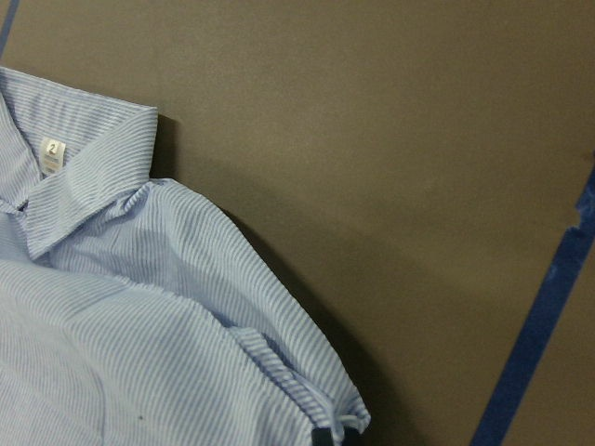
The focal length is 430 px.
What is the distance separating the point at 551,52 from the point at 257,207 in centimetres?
14.8

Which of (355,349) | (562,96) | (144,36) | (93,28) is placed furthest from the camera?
(93,28)

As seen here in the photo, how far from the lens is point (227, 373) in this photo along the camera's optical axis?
0.573ft

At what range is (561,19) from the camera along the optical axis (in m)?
0.174

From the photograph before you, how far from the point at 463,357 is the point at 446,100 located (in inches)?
4.35

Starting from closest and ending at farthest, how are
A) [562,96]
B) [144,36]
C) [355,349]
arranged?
1. [562,96]
2. [355,349]
3. [144,36]

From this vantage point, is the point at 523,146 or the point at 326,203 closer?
the point at 523,146

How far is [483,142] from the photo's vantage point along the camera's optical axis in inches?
7.17

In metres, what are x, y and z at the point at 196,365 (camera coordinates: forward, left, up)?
(0.179, 0.042, -0.060)

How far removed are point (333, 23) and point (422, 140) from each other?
0.077 metres

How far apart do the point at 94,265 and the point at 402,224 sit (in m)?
0.183

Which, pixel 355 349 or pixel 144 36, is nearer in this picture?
pixel 355 349

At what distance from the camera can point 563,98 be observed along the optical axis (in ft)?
0.562

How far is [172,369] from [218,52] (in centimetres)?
17.1

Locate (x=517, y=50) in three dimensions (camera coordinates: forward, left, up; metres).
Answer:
(0.180, -0.092, 0.072)

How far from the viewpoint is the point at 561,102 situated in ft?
0.562

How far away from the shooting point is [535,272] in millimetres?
171

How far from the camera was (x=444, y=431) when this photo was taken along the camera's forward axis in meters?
0.179

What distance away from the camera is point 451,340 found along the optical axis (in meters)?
0.181

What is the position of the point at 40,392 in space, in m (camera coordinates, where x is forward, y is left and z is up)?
(0.247, 0.149, -0.099)

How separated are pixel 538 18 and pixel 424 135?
0.065 metres

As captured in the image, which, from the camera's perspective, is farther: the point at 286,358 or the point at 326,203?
the point at 326,203

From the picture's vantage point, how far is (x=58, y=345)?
0.220 meters
